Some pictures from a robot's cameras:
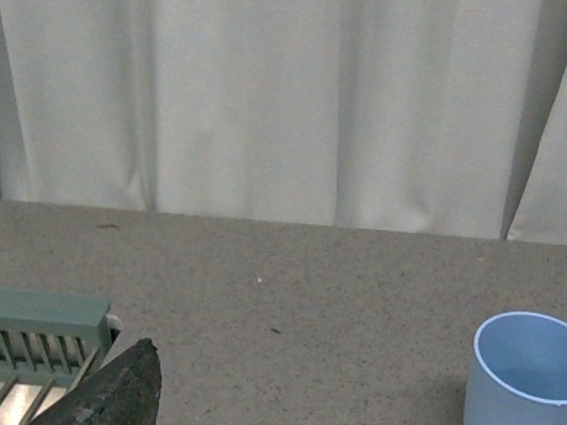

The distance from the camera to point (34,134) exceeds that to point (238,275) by 91 millimetres.
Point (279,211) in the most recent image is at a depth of 661 millimetres.
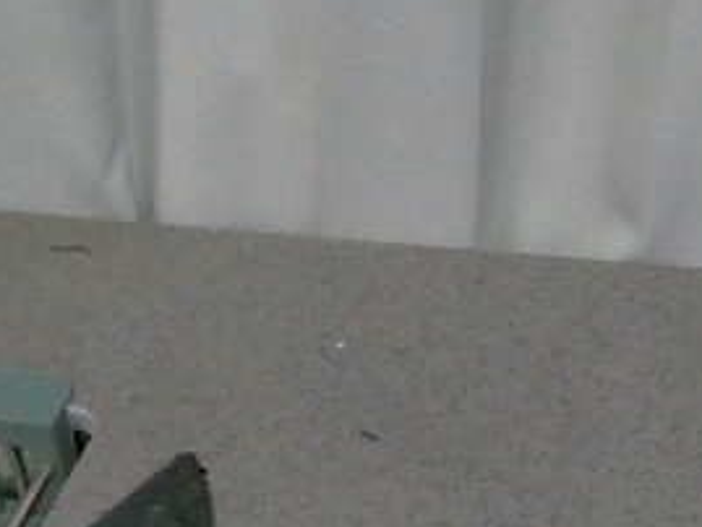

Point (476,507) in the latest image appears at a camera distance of 467 millimetres.
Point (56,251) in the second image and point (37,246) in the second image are 14 millimetres apart.
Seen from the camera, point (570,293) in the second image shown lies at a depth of 615 millimetres.
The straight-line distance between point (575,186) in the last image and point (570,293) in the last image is 68 millimetres.
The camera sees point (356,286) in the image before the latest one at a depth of 559 millimetres.
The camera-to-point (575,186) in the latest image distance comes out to 633 millimetres.
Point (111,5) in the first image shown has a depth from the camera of 597 millimetres.
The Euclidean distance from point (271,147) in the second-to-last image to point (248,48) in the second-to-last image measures 102 millimetres.
